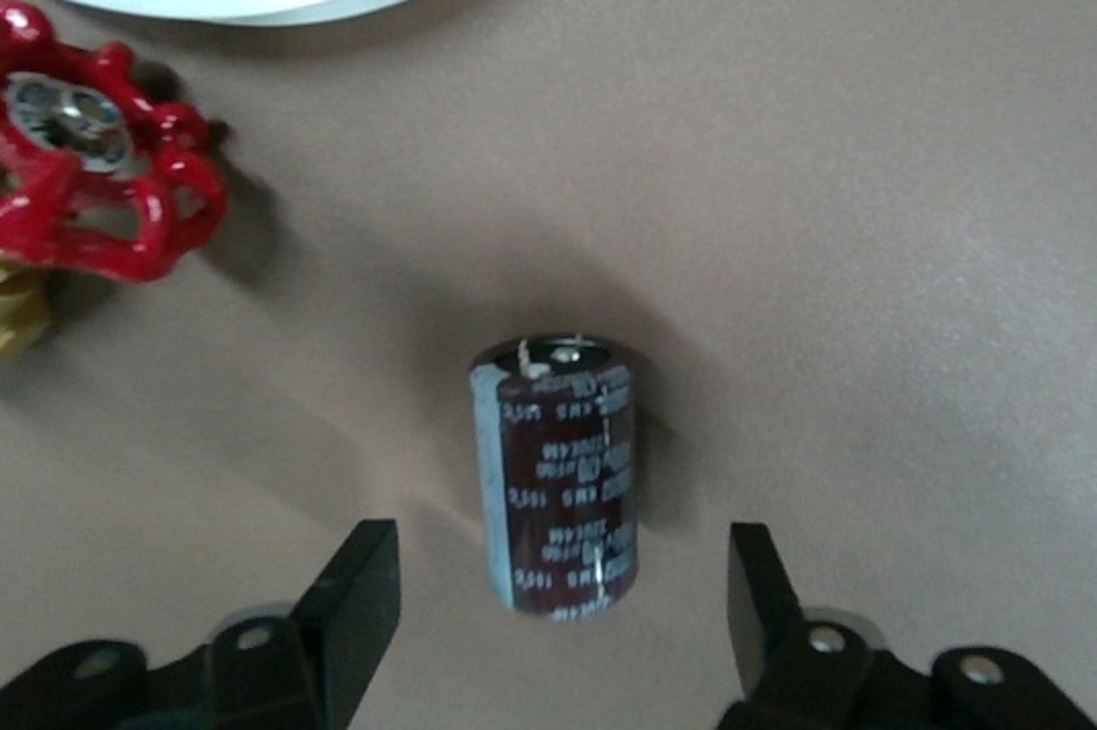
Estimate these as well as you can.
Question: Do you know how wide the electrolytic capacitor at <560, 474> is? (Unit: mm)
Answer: 28 mm.

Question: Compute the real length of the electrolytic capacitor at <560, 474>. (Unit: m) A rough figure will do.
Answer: 0.05 m.

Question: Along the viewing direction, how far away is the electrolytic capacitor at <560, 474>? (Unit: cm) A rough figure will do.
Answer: 14 cm.

